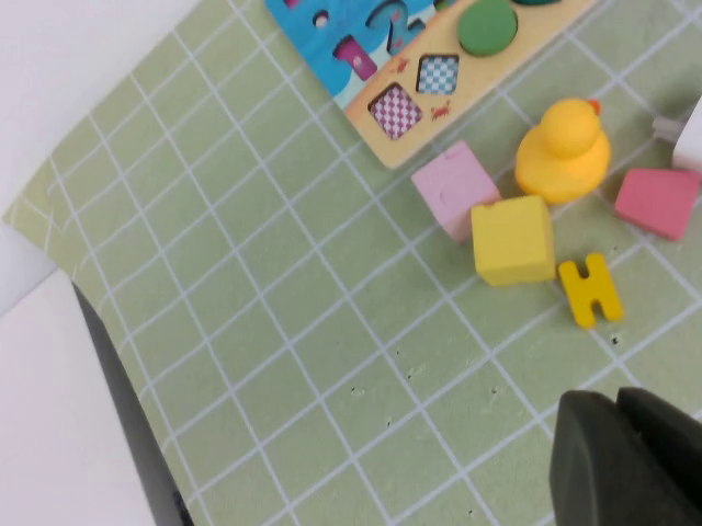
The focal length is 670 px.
### Determine whether the surface at (500, 460) or the surface at (324, 362) is closer to the camera. Return JSON.
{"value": "surface at (500, 460)"}

### What distance is there between the surface at (261, 133) and the surface at (48, 387) in cm? Return JSON.
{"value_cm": 31.1}

### Could you check if the surface at (173, 122) is closer to the camera than 70 cm? Return JSON.
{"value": true}

### Does the camera see the surface at (657, 29) from a shorter distance than the surface at (261, 133)? Return JSON.
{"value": true}

### Which of the surface at (48, 387) or the surface at (342, 419) is the shorter distance from the camera? Return JSON.
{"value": "surface at (342, 419)"}

